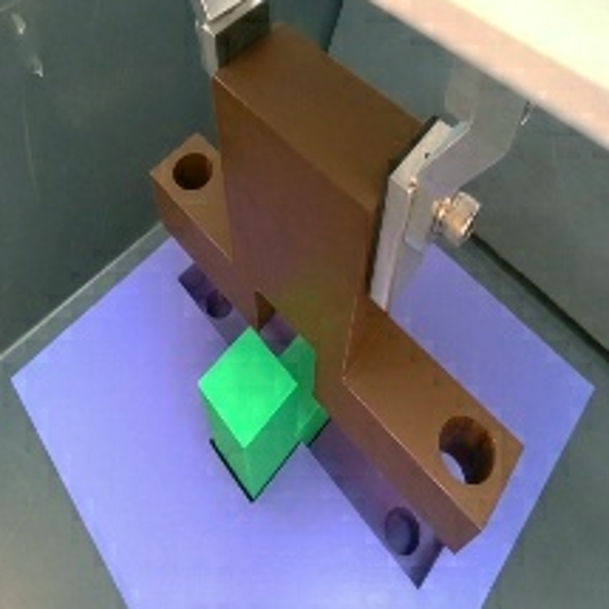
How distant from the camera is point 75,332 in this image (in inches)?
9.87

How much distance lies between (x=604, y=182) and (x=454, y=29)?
299mm

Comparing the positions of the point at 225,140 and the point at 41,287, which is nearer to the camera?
the point at 225,140

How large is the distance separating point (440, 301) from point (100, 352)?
200 mm

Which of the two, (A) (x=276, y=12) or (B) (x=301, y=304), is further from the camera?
(A) (x=276, y=12)

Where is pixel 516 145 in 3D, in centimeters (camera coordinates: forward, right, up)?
(33.1, 15.8, 8.9)

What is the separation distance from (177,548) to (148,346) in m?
0.085

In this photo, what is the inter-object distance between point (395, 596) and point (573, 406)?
12.7cm

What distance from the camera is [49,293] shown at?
311mm

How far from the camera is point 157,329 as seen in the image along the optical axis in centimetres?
25.3

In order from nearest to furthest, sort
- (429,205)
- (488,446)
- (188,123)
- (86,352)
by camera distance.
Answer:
(429,205), (488,446), (86,352), (188,123)

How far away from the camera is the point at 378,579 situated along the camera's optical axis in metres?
0.205

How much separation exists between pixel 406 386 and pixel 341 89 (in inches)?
3.42

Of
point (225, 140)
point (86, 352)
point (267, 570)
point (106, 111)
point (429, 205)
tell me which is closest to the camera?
point (429, 205)

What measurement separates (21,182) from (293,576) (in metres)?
0.244

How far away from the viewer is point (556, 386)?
24.8 cm

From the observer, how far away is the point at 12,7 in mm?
243

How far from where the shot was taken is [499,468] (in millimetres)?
159

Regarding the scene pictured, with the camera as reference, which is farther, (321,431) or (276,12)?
(276,12)

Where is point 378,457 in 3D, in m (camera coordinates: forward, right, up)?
(0.182, 0.030, -0.047)

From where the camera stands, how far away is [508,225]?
0.340m

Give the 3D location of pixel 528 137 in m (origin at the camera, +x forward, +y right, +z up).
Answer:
(0.327, 0.164, 0.092)

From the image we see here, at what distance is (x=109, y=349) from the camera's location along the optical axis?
0.810ft
